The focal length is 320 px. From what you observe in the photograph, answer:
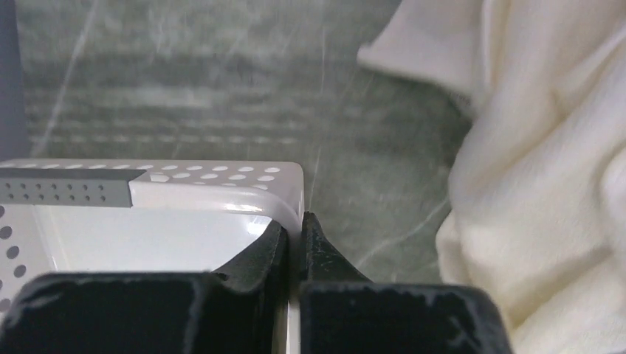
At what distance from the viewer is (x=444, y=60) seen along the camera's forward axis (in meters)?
0.149

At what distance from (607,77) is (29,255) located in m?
0.318

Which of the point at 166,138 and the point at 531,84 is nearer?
the point at 531,84

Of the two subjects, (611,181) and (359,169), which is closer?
(611,181)

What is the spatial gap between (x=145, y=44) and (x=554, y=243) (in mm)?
249

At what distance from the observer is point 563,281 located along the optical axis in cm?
17.0

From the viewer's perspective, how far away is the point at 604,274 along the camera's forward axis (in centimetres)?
15.3

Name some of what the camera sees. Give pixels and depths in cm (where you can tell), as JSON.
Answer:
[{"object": "white basket", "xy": [222, 178]}, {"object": "cream towel", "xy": [531, 185], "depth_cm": 13.5}]

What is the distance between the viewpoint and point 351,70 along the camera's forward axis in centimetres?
17.7

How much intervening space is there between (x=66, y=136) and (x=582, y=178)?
0.917 feet

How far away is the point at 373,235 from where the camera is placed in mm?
212

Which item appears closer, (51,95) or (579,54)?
(579,54)

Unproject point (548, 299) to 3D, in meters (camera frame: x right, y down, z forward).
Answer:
(0.131, 0.067, 0.174)

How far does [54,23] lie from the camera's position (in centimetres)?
17.8

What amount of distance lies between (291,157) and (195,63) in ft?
0.255

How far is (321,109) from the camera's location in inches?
7.31

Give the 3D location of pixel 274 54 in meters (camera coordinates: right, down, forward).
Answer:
(-0.021, -0.069, 0.177)

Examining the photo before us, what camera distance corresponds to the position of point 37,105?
0.640 feet
